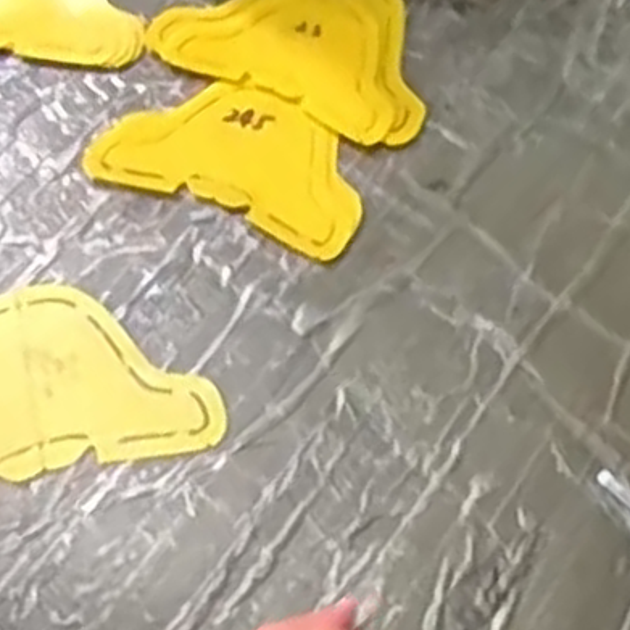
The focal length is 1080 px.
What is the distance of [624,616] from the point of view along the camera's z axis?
1.304ft

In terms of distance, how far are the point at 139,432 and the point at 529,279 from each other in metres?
0.174

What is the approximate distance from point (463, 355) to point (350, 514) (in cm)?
8.1

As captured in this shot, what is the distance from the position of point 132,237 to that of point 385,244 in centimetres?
11.3

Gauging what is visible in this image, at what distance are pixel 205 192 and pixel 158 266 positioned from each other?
41 mm

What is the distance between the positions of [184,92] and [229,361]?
14.6 centimetres

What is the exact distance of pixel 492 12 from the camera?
0.542 meters

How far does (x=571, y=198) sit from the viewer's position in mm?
481

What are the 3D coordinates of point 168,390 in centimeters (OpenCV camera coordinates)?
(-5.9, 3.0, 45.1)

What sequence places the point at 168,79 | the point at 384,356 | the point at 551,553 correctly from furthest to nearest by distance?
the point at 168,79 → the point at 384,356 → the point at 551,553

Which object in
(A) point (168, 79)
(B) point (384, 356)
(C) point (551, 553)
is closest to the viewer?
(C) point (551, 553)

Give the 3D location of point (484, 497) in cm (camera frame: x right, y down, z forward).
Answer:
(6.5, 6.9, 42.2)

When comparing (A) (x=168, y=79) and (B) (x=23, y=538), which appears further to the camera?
(A) (x=168, y=79)

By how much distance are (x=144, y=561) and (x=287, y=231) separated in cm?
15.0

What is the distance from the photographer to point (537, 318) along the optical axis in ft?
1.493

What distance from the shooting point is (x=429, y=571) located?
1.348 ft

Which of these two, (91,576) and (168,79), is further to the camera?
(168,79)

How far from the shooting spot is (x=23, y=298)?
0.474m

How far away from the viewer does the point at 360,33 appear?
527mm

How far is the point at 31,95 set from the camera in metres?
0.529

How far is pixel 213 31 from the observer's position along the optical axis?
0.536 metres

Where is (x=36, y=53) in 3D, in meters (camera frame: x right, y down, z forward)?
(-0.138, -0.130, 0.535)
